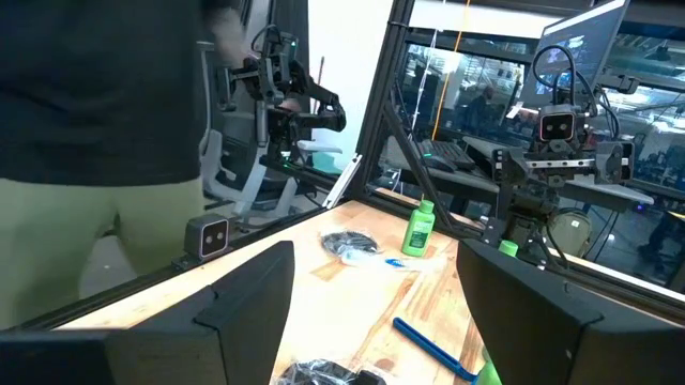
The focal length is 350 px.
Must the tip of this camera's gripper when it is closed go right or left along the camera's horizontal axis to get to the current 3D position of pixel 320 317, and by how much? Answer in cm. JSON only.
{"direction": "left", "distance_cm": 4.3}

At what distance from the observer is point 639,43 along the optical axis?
307.7cm

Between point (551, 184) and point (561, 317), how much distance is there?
0.55 meters

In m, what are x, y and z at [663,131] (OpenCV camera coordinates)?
(2.792, -0.556, 3.053)

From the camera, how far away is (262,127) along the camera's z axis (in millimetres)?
807

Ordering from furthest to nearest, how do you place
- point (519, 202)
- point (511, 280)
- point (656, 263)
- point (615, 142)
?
point (656, 263) > point (519, 202) > point (615, 142) > point (511, 280)

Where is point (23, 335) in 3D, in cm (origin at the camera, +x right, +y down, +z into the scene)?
(-3.2, 1.4, 3.4)

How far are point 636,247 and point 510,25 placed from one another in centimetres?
231.1

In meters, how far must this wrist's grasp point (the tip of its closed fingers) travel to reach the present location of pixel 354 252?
0.43

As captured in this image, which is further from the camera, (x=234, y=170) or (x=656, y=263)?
(x=656, y=263)

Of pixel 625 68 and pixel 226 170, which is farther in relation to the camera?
pixel 625 68

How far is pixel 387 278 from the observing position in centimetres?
50.9

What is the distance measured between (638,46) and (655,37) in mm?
123

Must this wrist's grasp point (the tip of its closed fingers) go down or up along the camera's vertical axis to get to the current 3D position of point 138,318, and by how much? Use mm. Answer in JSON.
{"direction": "down", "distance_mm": 100}

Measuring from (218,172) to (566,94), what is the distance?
1.45 m

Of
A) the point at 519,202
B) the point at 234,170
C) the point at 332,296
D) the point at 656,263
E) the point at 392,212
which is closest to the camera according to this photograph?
the point at 332,296

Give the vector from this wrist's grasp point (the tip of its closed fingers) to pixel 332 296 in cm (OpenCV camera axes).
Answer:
(-3.2, 11.2, 32.7)

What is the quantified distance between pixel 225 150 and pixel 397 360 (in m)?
1.48

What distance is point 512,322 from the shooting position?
0.257 feet

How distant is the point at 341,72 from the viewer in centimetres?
388.7

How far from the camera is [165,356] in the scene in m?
0.04

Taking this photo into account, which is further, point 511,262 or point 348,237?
point 348,237

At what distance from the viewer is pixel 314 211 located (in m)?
0.70

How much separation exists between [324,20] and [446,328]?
403.8 centimetres

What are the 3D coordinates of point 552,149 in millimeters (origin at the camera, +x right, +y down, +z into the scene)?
(314, -68, 530)

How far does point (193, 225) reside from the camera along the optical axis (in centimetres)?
42.0

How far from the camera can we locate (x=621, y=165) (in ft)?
1.55
